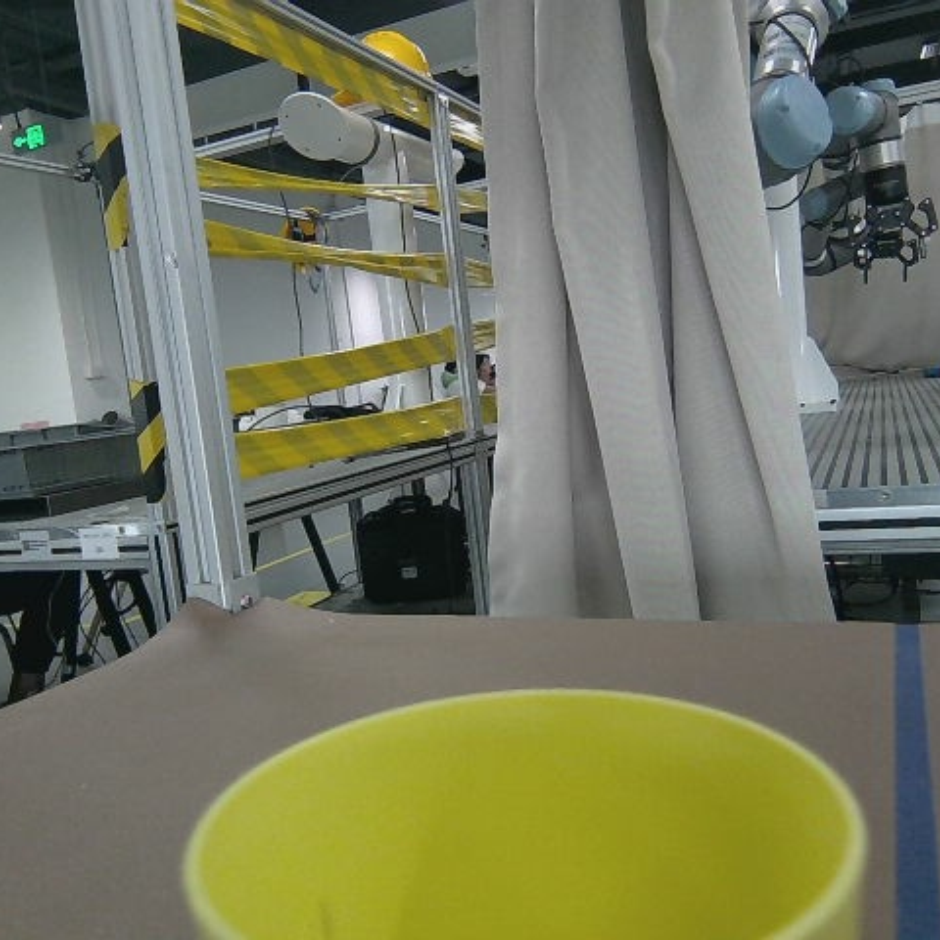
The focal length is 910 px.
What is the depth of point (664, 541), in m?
0.931
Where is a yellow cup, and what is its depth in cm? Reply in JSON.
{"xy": [563, 813], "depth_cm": 14.0}
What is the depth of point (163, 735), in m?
0.390
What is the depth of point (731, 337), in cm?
91.1
